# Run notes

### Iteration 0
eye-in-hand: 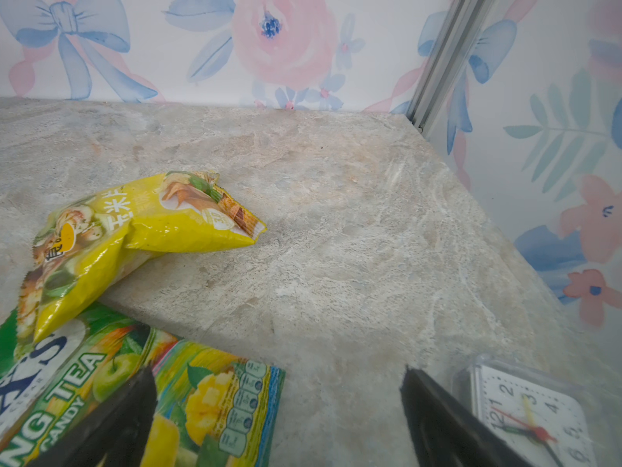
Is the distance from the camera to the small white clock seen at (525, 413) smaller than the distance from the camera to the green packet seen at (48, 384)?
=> No

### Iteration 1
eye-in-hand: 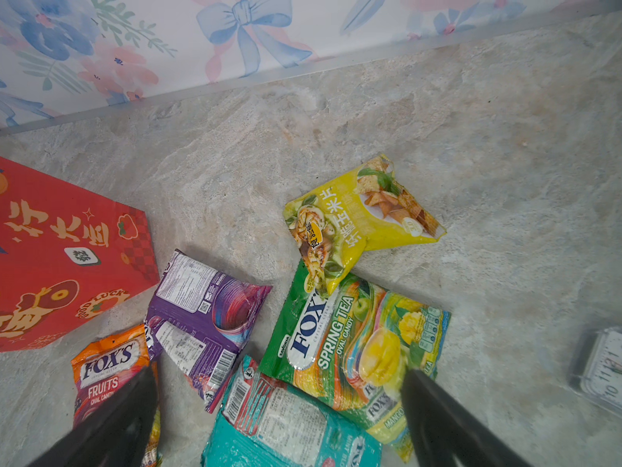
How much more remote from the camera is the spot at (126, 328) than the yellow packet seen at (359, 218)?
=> 5.3 cm
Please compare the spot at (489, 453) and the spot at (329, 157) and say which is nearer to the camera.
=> The spot at (489, 453)
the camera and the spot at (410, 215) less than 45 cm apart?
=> Yes
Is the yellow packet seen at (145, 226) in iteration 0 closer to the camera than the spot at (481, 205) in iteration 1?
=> Yes
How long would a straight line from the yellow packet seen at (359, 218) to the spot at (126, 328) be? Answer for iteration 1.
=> 34.0 cm
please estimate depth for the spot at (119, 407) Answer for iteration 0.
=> 6.4 cm
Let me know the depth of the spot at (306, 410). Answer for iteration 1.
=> 26.2 cm
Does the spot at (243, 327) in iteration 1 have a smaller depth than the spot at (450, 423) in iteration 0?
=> No
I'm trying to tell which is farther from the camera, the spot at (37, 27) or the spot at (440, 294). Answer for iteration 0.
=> The spot at (37, 27)
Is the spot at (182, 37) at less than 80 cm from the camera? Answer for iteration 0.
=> Yes
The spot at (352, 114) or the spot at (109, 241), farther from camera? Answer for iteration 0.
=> The spot at (352, 114)
